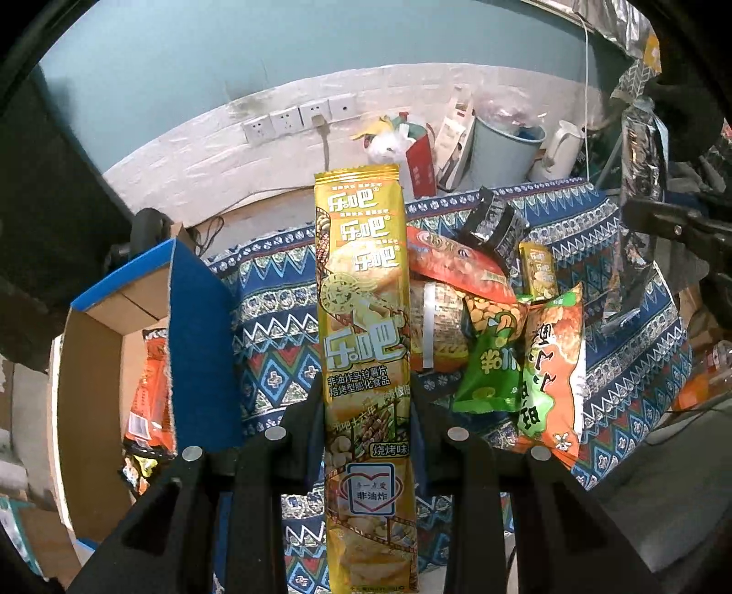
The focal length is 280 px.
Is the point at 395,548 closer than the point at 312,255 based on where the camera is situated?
Yes

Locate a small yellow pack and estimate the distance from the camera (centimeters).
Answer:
(540, 269), 28.1 centimeters

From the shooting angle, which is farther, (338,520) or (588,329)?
(588,329)

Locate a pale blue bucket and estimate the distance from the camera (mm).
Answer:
[498, 151], 669 mm

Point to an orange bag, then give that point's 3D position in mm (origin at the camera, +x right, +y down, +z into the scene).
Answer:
(151, 393), at (-192, 77, 191)

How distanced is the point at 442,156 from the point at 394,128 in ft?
0.67

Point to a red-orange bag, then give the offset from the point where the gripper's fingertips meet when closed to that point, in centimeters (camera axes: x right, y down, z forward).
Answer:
(458,269), offset (8.7, -7.0, 11.7)

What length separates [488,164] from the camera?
29.24 inches

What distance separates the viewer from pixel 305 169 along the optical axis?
2.708 ft

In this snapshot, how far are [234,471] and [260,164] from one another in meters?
0.90

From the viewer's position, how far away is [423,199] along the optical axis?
13.35 inches

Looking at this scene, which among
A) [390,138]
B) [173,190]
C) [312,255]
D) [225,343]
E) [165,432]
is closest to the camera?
[165,432]

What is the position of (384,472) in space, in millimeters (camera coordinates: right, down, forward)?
(7, 62, 92)

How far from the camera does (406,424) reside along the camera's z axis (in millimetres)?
97

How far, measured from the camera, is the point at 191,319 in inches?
8.27

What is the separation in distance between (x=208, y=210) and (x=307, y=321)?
819 mm

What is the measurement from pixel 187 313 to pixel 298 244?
160 mm

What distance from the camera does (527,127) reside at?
1.902ft

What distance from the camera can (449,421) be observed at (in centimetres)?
8.6

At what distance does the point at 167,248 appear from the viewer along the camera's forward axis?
0.724ft

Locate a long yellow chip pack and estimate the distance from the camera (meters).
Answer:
[361, 292], 0.106 meters

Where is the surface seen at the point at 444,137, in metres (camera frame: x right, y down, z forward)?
(0.251, -0.537, 0.739)

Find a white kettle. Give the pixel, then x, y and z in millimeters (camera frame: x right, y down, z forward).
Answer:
(561, 149), at (750, -605, 741)
